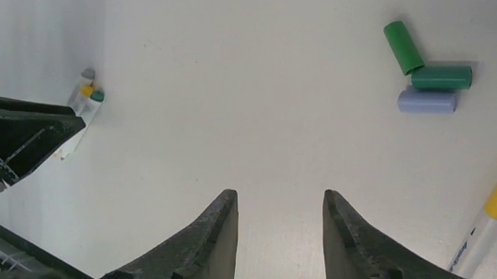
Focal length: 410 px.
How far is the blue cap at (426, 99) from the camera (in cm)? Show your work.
Real size ≈ 3.0 cm
Endpoints: (398, 99), (455, 99)
Size in pixels = 455 − 398 = 57 px
Depth = focal length × real size / size in pixels = 410 × 3.0 / 57 = 21.6 cm
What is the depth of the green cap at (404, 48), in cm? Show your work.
Real size ≈ 3.0 cm
Endpoints: (391, 22), (415, 70)
Size in pixels = √((415 − 391)² + (70 − 22)²) = 54 px
Depth = focal length × real size / size in pixels = 410 × 3.0 / 54 = 22.8 cm
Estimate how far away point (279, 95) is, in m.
0.290
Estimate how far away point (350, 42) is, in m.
0.255
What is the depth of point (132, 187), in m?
0.403
